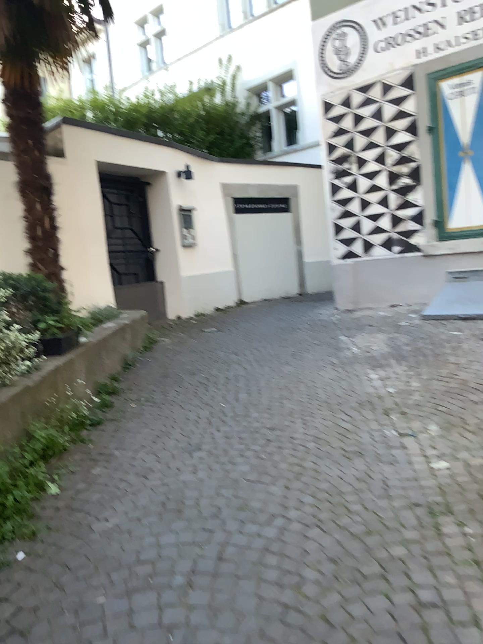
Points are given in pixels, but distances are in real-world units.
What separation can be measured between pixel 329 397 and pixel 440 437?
0.94 meters

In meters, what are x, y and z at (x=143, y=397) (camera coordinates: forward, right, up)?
(4.02, -0.73, -0.62)

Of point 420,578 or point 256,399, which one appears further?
point 256,399

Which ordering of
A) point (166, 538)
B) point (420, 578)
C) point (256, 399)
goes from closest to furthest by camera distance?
point (420, 578)
point (166, 538)
point (256, 399)

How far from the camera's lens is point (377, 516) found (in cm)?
221

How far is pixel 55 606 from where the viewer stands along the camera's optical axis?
70.3 inches

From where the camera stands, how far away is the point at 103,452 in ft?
9.84

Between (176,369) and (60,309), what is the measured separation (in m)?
1.27

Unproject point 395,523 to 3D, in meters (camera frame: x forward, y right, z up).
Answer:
(2.15, 0.62, -0.83)

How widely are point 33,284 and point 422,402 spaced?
9.33 ft

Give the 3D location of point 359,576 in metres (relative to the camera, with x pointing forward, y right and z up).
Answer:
(1.85, 0.41, -0.90)

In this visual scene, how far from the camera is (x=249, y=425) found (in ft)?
10.8

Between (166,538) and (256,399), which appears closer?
(166,538)

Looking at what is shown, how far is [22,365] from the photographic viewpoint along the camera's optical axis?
3.22 metres

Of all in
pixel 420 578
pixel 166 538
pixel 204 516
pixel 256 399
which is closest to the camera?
pixel 420 578

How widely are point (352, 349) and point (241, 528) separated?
306 centimetres

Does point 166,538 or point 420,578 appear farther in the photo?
point 166,538

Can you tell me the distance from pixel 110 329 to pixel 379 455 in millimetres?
2895

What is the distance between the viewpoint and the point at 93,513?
237 centimetres

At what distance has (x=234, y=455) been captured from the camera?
9.39ft

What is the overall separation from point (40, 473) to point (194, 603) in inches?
47.7

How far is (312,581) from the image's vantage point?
6.02 feet

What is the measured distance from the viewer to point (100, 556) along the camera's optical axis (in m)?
2.05
